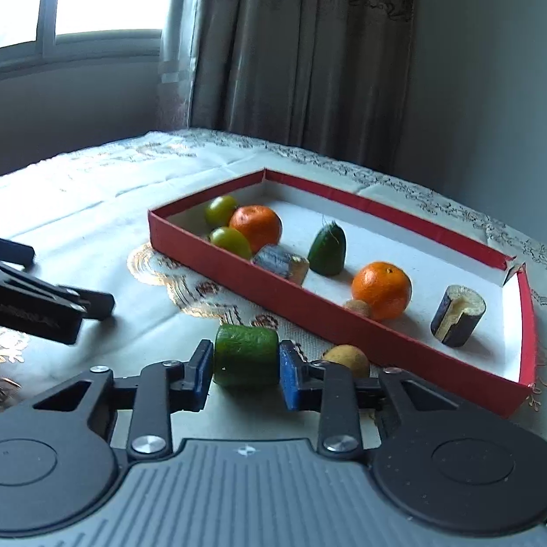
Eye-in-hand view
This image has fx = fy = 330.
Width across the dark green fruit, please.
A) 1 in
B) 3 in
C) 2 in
A) 1 in

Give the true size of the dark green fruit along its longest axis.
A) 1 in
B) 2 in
B) 2 in

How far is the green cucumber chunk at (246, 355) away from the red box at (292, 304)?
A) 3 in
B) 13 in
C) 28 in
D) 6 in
A) 3 in

